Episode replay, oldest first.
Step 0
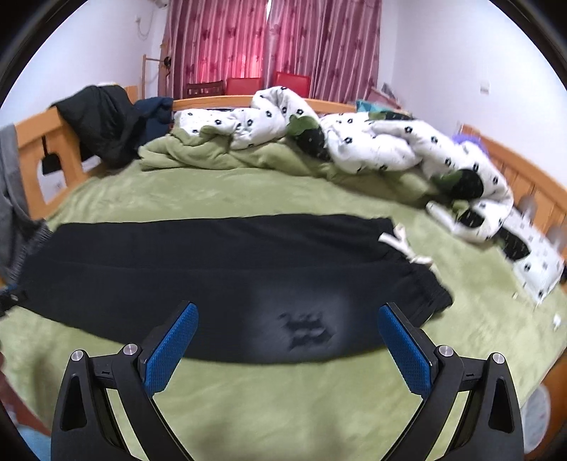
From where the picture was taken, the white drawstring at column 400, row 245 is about 40.0 centimeters away.
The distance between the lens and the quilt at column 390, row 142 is 56.7 centimeters.
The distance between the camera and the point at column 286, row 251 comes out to 41.2 centimeters.
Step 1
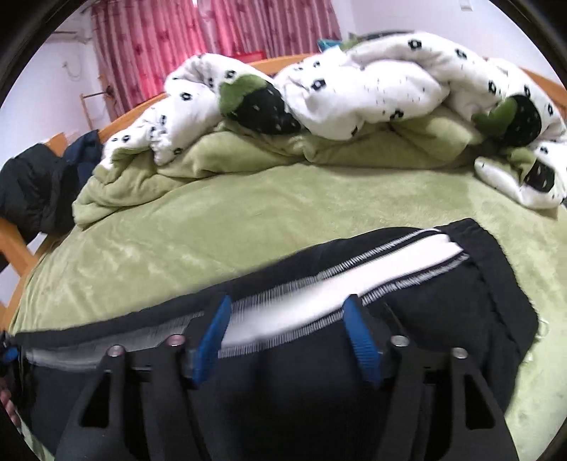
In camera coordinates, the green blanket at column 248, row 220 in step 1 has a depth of 31.4 centimeters.
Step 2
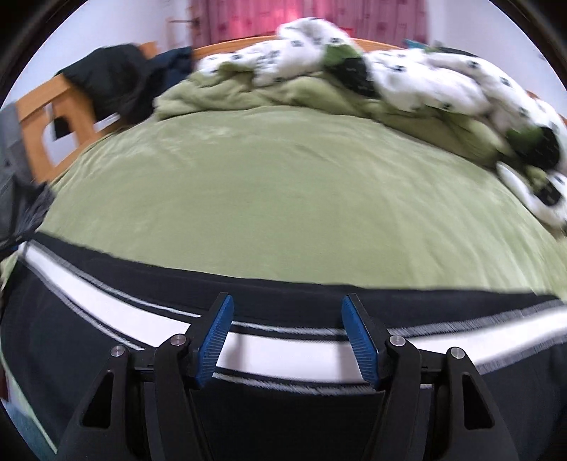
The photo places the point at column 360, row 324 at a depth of 9.0 centimeters.
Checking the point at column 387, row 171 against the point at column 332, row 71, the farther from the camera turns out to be the point at column 332, row 71.
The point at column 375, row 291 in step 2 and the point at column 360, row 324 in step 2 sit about 8.3 centimeters from each other.
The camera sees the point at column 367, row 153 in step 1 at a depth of 36.7 centimeters.
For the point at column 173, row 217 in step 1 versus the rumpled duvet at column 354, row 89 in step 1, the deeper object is the point at column 173, row 217 in step 1.
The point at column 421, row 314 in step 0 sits 29.0 centimeters from the camera.
